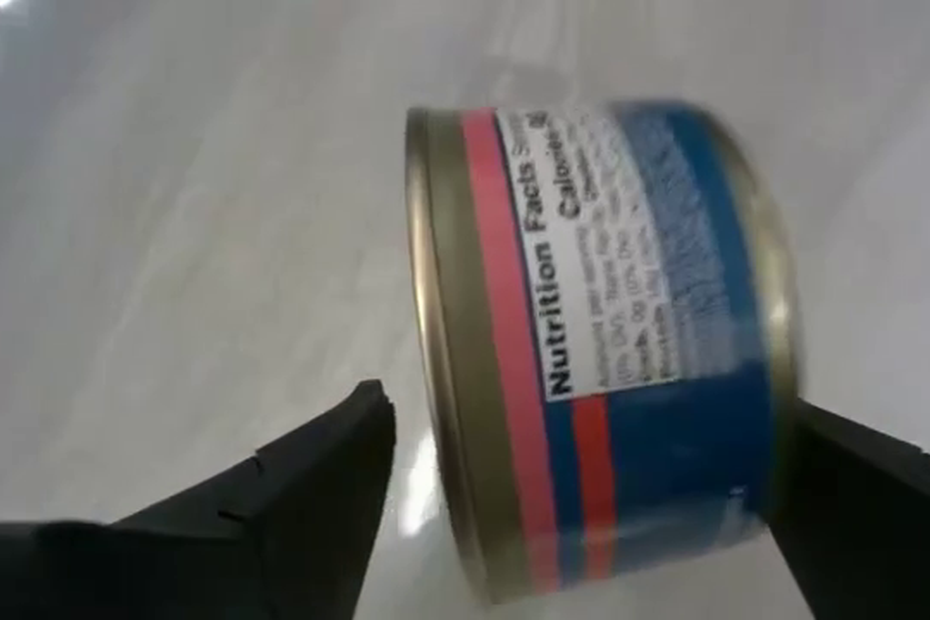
I'm teleoperating. How do I nudge the gripper in its own frame to get to the salmon tin @ (x=601, y=266)?
a: right by 1 millimetre / up by 37 millimetres / back by 27 millimetres
b: right by 1 millimetre / down by 37 millimetres / back by 27 millimetres
Answer: a
